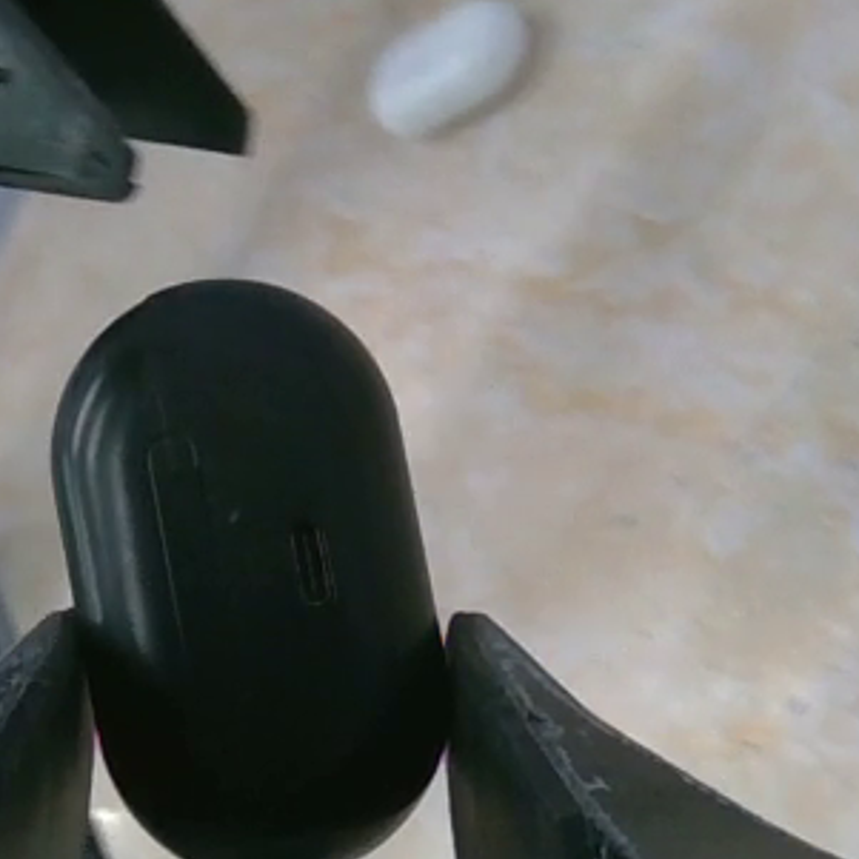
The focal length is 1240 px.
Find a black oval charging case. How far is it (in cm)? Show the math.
Location: (235, 509)
Endpoints: (78, 611), (420, 547)
Size in the image = √((420 − 78)² + (611 − 547)²) = 348 px
Real size ≈ 3.8 cm
Distance = focal length × real size / size in the image = 1240 × 3.8 / 348 = 13.5 cm
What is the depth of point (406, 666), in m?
0.13
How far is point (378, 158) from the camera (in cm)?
49.6
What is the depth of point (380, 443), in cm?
13.5
